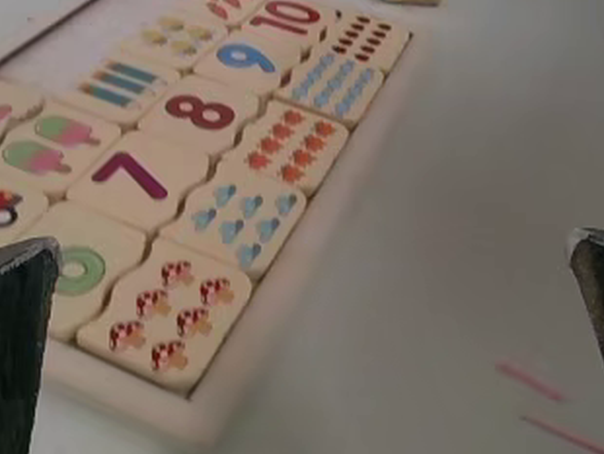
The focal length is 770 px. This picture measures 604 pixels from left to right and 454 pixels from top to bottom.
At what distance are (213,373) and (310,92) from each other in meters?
0.113

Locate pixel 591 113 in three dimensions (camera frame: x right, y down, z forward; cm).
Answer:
(10.1, -4.0, 27.4)

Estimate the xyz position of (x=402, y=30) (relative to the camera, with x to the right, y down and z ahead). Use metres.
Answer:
(0.038, -0.075, 0.290)

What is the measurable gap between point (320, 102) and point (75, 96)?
76 mm

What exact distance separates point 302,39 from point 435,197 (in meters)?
0.083

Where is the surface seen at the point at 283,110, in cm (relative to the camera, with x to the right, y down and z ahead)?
(-0.6, -3.6, 23.7)

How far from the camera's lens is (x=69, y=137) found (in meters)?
0.210

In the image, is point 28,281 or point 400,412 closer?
point 28,281

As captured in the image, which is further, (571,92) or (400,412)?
(571,92)

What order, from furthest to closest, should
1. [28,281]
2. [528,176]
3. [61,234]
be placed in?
[528,176], [61,234], [28,281]

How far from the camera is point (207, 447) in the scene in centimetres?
15.3

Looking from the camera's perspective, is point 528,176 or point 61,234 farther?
point 528,176

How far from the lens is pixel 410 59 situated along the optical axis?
28.0cm

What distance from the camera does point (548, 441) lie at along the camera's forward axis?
0.556 ft

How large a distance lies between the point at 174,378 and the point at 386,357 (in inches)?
1.94

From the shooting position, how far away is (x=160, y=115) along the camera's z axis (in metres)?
0.225

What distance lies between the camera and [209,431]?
0.509 feet

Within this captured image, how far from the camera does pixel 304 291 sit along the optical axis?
0.187 meters

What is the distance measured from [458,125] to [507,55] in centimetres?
6.0

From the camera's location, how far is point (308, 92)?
0.807 ft

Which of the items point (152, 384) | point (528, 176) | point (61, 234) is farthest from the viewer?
point (528, 176)

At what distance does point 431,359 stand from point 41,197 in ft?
0.338

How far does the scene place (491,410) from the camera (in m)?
0.173
